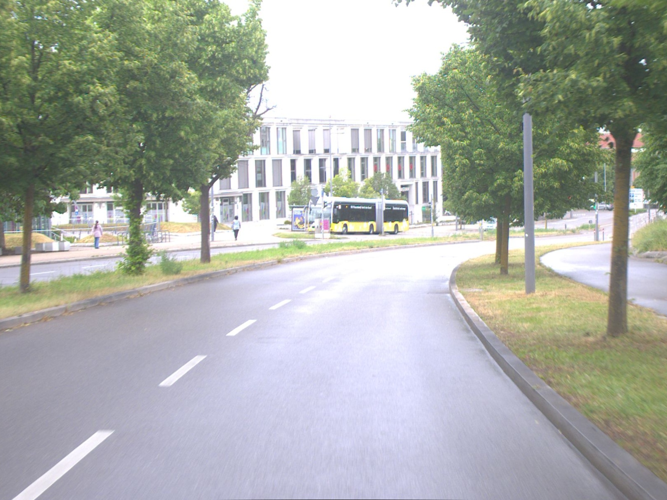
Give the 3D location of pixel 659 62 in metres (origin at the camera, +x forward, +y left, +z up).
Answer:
(14.78, -3.37, 1.93)

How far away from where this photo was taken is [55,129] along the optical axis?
25.1 meters

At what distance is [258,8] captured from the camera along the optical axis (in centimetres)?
3462

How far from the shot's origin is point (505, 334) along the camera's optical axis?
17.9m

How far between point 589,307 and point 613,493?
14.6 m

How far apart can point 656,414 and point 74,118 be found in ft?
62.8

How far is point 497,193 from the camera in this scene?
34158 millimetres

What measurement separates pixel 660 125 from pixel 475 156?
66.2 ft

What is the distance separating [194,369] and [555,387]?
4161mm

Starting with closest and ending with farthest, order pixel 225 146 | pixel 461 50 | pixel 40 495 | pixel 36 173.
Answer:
pixel 40 495
pixel 36 173
pixel 461 50
pixel 225 146

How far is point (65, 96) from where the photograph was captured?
2502 cm

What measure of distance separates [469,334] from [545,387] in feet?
22.9

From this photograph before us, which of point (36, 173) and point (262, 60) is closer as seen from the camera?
point (36, 173)

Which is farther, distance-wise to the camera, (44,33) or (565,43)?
(44,33)

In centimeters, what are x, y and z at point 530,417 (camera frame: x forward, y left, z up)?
(1108, -153, -129)

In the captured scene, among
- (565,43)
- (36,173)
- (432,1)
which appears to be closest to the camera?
(565,43)

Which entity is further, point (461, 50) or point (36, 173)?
point (461, 50)

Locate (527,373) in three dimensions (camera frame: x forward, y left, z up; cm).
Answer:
(1366, -185, -117)

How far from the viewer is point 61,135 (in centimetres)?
2552

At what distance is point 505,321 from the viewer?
2036 cm

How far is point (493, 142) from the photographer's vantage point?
34117 millimetres

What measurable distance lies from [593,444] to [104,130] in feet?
57.6

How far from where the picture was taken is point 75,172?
25.0 m
